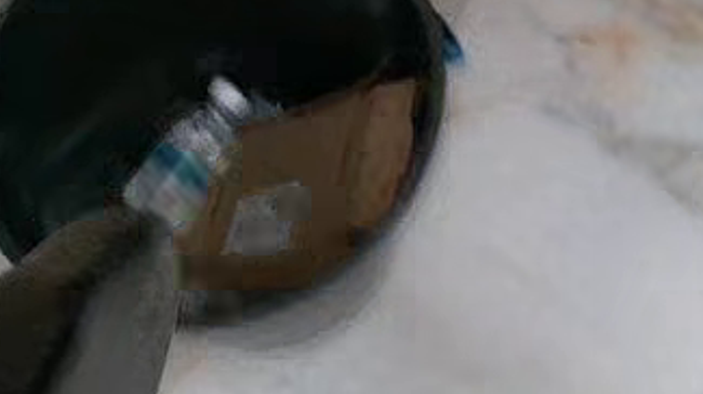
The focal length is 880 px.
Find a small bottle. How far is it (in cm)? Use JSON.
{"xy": [169, 185], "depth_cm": 71.8}
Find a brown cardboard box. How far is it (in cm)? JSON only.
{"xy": [314, 176], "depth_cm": 61.5}
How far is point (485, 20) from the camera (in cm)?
81.2
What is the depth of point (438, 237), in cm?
74.0
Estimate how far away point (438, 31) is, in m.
0.501
